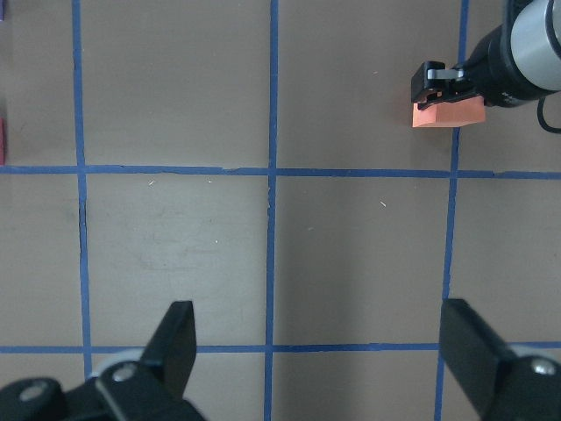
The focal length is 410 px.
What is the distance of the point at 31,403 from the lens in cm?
8.8

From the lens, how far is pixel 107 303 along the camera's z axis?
0.533 m

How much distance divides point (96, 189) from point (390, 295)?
406 millimetres

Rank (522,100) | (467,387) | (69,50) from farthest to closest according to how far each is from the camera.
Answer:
(69,50) > (522,100) > (467,387)

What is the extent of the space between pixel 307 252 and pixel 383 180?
13.7cm

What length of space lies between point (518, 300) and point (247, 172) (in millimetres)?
411

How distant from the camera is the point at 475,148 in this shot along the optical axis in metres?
0.538

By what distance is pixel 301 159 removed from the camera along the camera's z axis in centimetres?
52.7

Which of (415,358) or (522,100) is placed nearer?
(522,100)

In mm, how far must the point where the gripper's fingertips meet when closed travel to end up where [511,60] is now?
270

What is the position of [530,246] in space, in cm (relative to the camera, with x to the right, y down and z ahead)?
(33.2, 5.0, 55.8)

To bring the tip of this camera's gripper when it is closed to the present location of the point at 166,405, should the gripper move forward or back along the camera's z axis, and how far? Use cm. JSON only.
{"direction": "back", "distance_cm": 8.0}

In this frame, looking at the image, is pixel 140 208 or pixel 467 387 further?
pixel 140 208

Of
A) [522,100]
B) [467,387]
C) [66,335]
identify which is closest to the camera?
[467,387]

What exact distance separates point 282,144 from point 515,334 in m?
0.418

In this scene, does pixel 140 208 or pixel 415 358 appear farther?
pixel 415 358

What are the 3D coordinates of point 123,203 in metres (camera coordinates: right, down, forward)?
(-0.209, -0.007, 0.520)

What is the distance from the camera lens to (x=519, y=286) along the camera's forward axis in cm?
56.3

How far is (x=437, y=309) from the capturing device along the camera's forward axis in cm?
55.9

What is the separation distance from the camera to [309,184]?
531 mm

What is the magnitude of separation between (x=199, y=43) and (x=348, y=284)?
36.2 centimetres

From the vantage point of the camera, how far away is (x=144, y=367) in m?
0.104

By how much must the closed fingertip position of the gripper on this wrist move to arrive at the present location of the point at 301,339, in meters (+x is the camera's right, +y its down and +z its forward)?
(0.008, 0.138, 0.394)

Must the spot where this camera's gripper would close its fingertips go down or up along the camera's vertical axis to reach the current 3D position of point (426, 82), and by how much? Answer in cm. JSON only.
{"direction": "up", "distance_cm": 16.8}

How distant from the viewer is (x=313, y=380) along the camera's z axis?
56.0cm

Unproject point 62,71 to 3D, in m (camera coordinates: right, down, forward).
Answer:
(-0.275, -0.168, 0.499)
